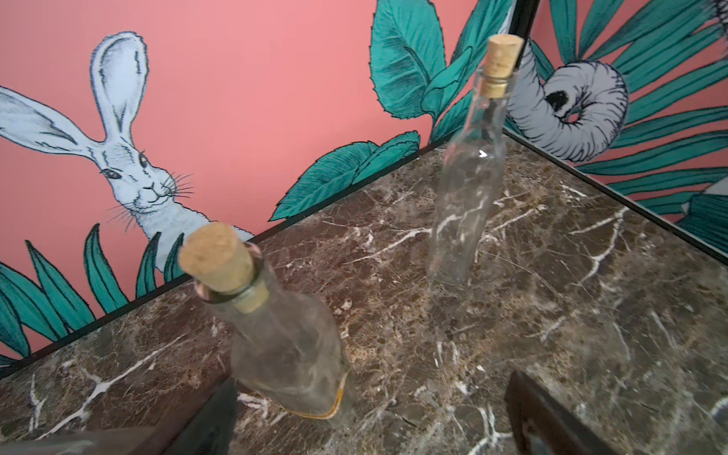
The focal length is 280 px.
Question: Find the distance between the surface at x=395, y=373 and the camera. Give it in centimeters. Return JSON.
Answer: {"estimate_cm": 32.6}

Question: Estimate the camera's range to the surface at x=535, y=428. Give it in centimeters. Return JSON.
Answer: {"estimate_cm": 7.7}

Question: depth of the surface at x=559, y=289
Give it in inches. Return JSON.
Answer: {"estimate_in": 14.5}

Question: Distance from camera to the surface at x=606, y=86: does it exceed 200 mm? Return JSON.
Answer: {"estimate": true}

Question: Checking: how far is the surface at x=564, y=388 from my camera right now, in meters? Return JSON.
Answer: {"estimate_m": 0.301}

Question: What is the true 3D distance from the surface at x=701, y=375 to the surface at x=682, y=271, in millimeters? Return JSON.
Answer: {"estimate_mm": 134}

